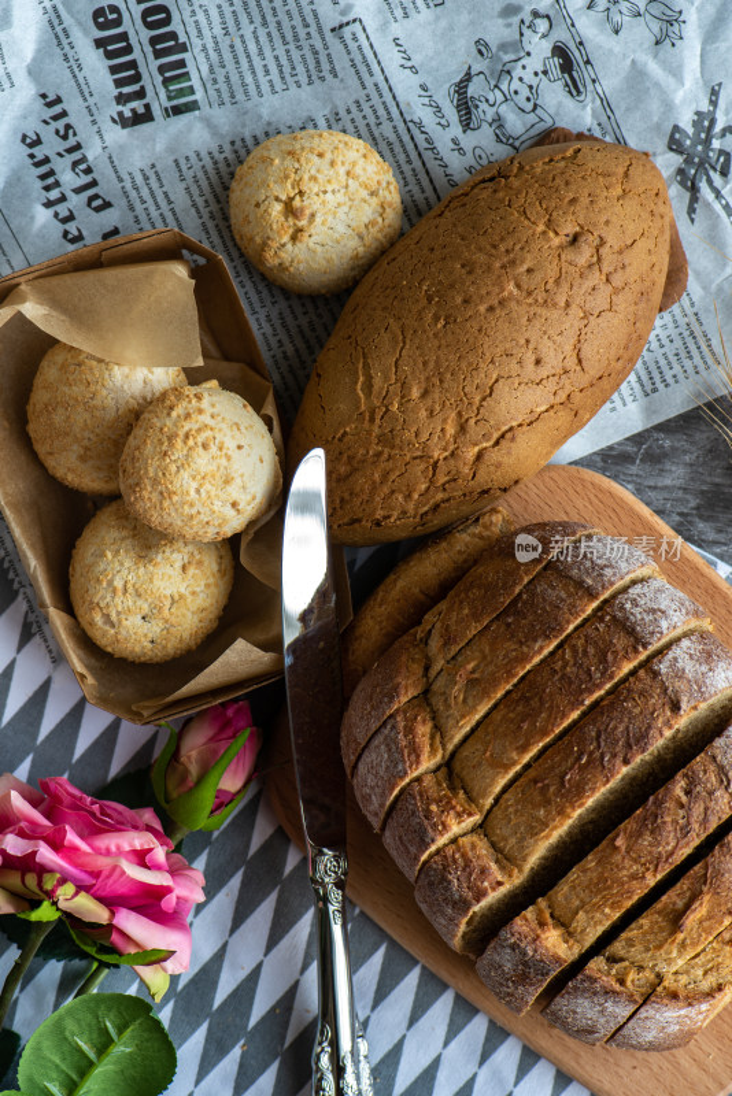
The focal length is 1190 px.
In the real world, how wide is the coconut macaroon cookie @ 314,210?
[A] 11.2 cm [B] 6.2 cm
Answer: [B] 6.2 cm
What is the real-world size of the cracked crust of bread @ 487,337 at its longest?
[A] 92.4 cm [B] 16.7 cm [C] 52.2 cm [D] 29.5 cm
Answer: [B] 16.7 cm
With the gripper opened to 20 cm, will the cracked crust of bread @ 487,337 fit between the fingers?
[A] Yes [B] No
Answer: [A] Yes
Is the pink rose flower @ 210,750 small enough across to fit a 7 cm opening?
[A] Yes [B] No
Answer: [A] Yes
